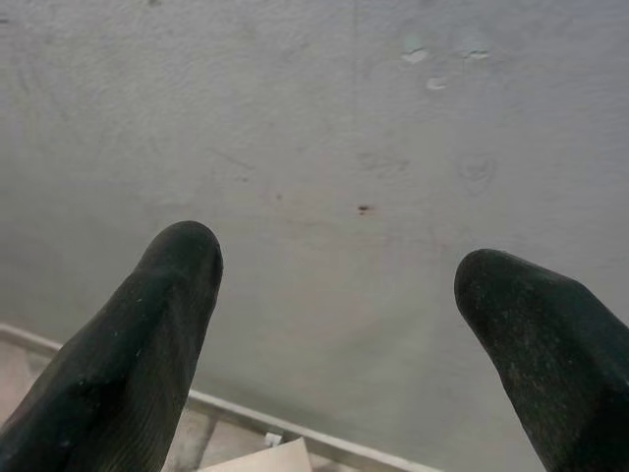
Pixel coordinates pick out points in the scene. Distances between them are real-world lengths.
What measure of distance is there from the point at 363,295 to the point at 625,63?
0.306m

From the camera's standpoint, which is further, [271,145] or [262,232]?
[262,232]

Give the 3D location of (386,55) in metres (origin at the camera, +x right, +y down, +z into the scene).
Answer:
(0.052, -0.126, 0.278)

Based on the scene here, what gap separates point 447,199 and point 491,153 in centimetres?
5.3

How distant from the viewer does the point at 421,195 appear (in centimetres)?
34.3

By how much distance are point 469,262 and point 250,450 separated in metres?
0.889

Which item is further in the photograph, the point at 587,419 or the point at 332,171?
the point at 332,171

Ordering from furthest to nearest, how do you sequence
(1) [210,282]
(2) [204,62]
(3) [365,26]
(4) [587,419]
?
(2) [204,62] > (3) [365,26] > (1) [210,282] > (4) [587,419]

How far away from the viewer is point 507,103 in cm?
27.1

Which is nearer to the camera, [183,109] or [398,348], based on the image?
[183,109]

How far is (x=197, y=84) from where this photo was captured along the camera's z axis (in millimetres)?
347

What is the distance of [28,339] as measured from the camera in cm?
98.8

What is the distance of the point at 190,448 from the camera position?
2.837 feet

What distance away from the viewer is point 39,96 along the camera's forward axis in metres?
0.423

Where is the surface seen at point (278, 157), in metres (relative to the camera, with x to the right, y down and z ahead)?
(-0.032, -0.072, 0.369)

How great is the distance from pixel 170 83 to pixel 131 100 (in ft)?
0.184

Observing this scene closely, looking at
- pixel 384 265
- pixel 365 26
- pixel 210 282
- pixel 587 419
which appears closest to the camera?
pixel 587 419

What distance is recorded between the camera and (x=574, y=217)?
308 millimetres

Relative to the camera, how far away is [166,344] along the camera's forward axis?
6.8cm

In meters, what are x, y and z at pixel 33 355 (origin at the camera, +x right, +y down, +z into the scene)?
(-0.719, 0.309, 1.029)

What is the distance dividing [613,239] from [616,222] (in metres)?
0.016

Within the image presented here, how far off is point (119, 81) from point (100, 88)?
0.029 meters

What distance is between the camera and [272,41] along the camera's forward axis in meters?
0.299
